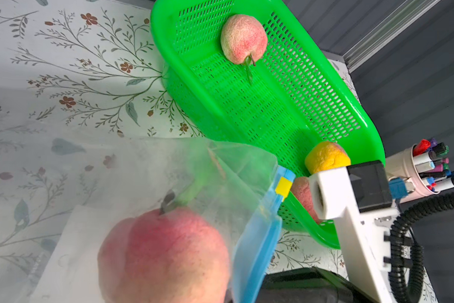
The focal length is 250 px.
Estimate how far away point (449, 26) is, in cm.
55.8
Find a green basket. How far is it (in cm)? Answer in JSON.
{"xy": [297, 107], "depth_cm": 48.8}
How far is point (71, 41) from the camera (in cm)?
31.9
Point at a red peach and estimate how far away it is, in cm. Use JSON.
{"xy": [245, 40], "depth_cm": 39.4}
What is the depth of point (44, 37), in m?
0.304
